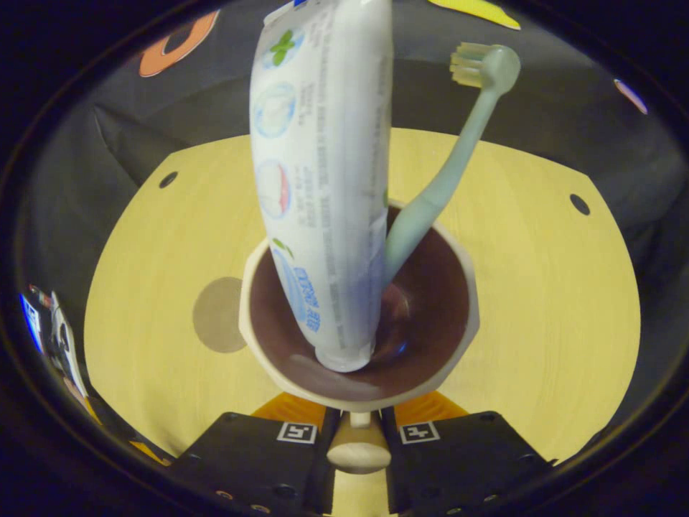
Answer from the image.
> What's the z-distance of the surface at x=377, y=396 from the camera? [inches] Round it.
3
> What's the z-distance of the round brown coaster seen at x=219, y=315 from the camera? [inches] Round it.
8
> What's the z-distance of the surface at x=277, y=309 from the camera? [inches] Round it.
4
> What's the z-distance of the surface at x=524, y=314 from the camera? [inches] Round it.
7
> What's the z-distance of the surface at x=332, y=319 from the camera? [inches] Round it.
3
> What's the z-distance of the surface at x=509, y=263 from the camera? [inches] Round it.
8
